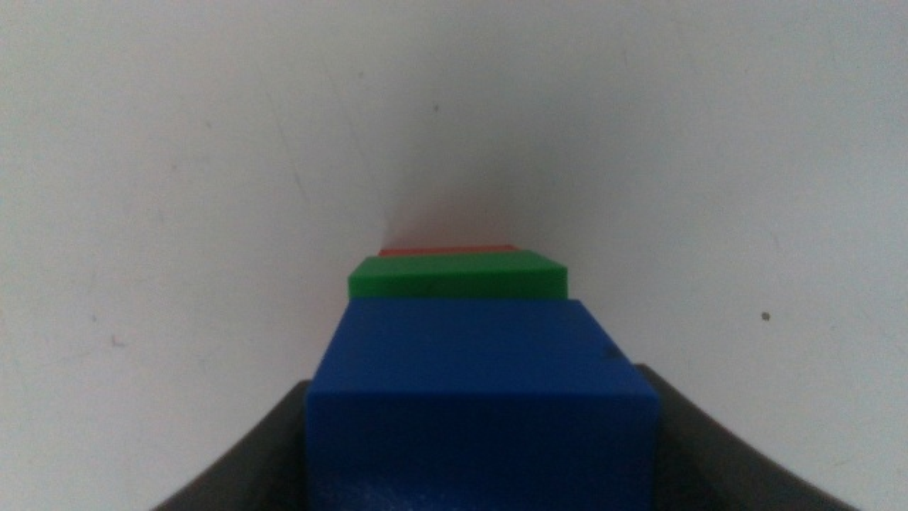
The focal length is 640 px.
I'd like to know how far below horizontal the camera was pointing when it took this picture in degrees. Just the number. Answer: 85
